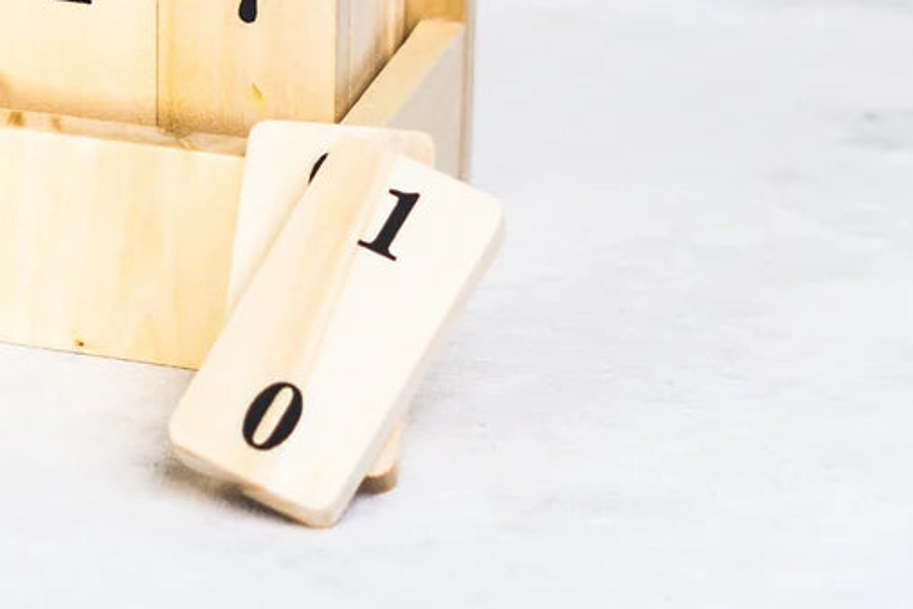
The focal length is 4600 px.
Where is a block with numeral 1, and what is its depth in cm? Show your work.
Pixel: (335, 330)
Edge pixels: (242, 489), (433, 172)
Size in the image = √((433 − 242)² + (489 − 172)²) = 370 px
True size ≈ 6.5 cm
Distance = focal length × true size / size in the image = 4600 × 6.5 / 370 = 80.8 cm
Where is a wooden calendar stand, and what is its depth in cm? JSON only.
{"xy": [146, 188], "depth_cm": 84.0}
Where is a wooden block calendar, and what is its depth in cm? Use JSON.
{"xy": [229, 26], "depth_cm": 84.8}
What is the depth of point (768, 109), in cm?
98.7
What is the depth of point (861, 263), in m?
0.914
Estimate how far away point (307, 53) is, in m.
0.845
